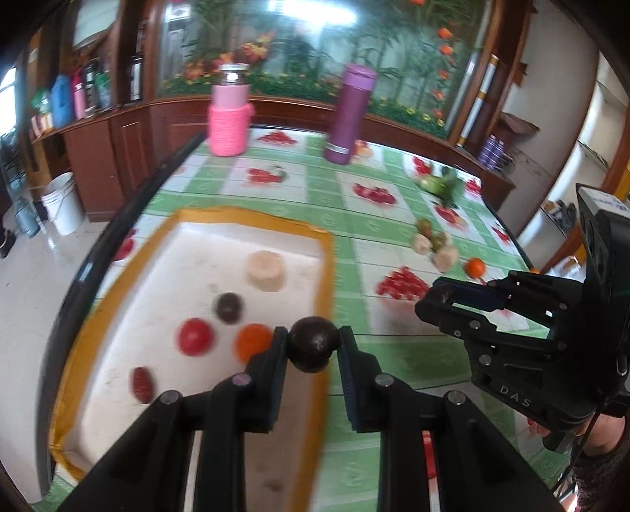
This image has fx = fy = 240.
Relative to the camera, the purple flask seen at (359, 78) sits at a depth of 33.4 cm.
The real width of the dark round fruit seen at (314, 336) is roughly 2.3 cm.
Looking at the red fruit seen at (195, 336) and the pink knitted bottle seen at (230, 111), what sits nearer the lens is the red fruit.
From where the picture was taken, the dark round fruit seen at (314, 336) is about 11.0 cm away.
